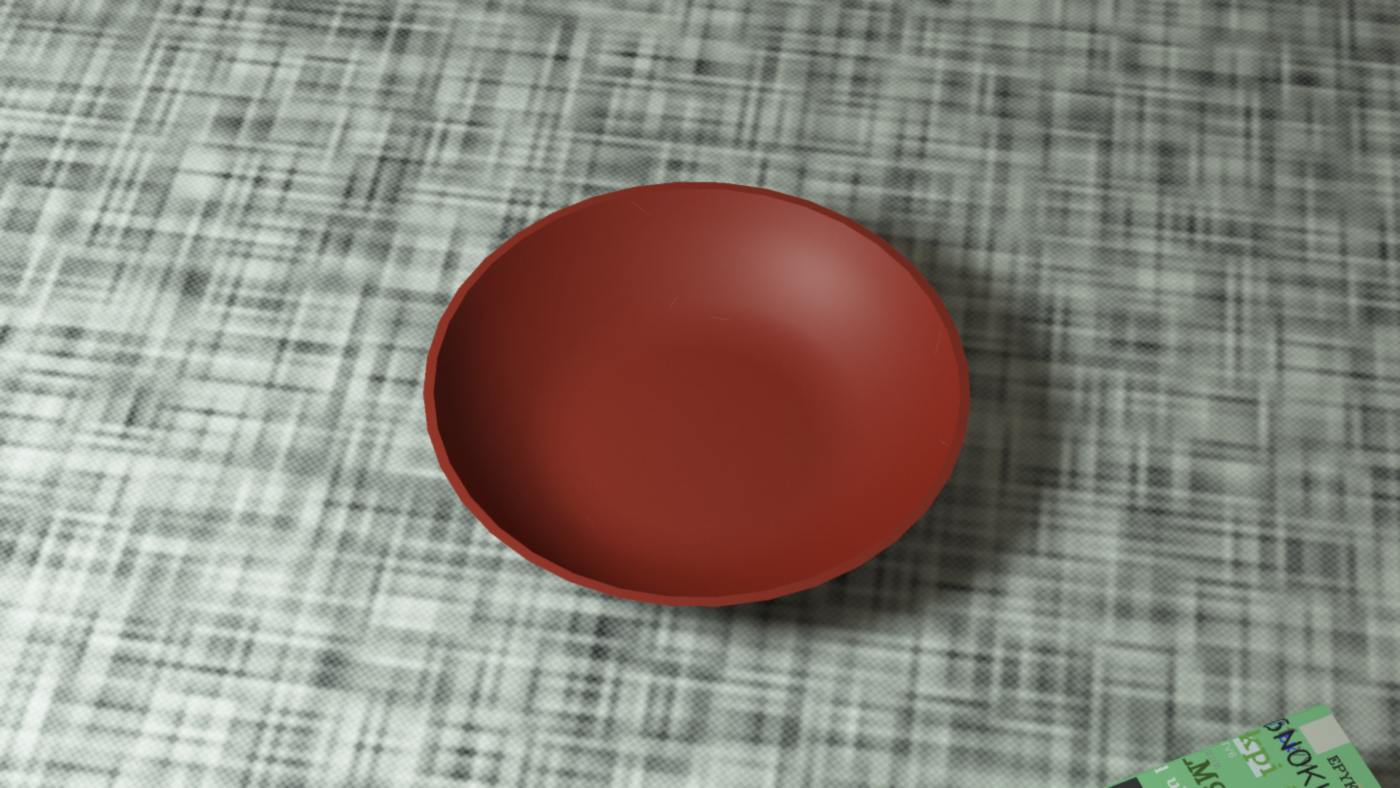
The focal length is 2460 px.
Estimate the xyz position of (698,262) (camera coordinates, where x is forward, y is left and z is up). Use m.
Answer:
(0.769, 0.000, 0.041)

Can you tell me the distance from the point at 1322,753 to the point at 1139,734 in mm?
58

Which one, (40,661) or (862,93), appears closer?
(40,661)

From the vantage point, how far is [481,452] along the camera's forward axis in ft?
2.355

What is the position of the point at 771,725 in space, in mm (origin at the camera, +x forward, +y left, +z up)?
(681, -20, -92)

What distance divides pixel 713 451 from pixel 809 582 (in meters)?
0.076

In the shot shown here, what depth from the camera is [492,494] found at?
2.313ft

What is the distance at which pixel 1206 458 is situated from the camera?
741 millimetres

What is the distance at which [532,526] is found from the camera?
27.70 inches

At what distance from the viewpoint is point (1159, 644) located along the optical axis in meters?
0.699

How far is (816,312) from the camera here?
2.495ft

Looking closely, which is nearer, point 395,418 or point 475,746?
point 475,746

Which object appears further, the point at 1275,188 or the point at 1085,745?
the point at 1275,188

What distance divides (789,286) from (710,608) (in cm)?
11.4

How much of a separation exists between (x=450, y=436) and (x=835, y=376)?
0.400 ft

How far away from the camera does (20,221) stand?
0.797 meters

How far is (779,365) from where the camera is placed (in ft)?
2.483
